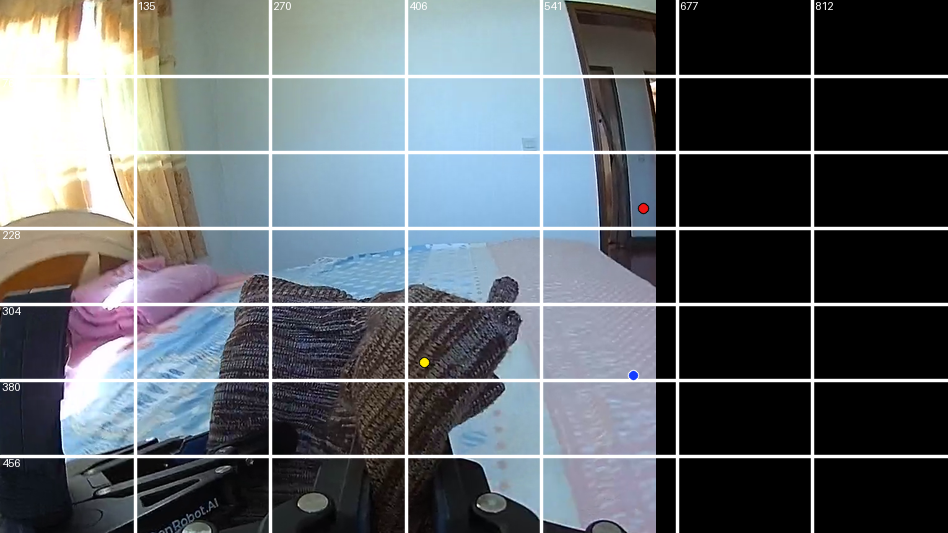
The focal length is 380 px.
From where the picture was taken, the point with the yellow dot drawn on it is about 0.1m away.
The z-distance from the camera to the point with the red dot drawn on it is 3.0m.
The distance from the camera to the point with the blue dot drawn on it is 0.4m.
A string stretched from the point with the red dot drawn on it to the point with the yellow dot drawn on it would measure 4.4m.
